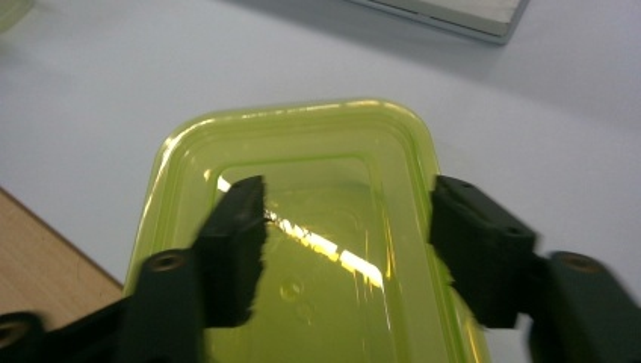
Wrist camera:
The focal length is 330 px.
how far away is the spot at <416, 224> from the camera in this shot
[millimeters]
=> 168 millimeters
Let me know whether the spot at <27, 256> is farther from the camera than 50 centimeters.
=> no
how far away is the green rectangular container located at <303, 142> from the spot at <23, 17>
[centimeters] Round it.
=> 29 centimeters
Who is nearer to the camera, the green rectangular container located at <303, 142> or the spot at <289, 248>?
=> the spot at <289, 248>
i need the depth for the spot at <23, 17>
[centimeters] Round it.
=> 28 centimeters
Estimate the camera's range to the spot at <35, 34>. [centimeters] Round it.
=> 27 centimeters
